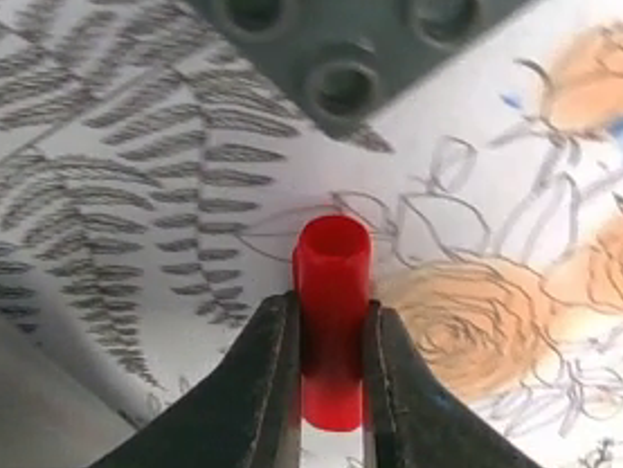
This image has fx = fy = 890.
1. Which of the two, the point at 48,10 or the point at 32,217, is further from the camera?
The point at 32,217.
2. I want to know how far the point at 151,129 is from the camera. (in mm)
128 mm.
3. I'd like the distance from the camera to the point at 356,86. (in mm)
111 mm.
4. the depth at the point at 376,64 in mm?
109 mm.
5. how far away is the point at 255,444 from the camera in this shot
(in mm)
90 mm.
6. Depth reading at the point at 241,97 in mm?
125 mm.
